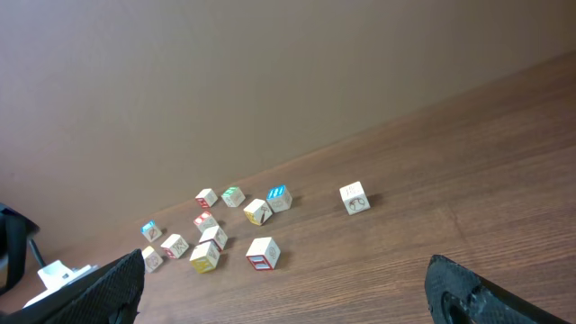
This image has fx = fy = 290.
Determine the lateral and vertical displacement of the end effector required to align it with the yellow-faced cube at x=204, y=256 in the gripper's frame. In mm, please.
To line the gripper up with the yellow-faced cube at x=204, y=256 in its own frame, it should move 119 millimeters to the left and 231 millimeters down.
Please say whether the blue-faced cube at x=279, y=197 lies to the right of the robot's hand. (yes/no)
no
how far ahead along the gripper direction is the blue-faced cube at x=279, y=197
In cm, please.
Roughly 33.4 centimeters.
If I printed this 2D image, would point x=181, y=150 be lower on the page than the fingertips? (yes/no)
No.
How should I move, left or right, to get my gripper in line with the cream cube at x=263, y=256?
The cream cube at x=263, y=256? left.
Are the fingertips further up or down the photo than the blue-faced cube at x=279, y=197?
The fingertips are further down in the photo.
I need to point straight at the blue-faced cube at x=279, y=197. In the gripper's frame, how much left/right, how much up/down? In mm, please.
To center the blue-faced cube at x=279, y=197 on the tool axis, the gripper moves 12 millimeters to the left and 179 millimeters down.
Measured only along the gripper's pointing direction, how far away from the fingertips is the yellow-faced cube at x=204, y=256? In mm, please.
Approx. 255 millimeters.
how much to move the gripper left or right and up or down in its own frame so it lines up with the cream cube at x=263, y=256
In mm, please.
To line the gripper up with the cream cube at x=263, y=256 in its own frame, it should move 29 millimeters to the left and 188 millimeters down.
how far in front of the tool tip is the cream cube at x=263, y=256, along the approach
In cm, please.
21.1 centimeters more.
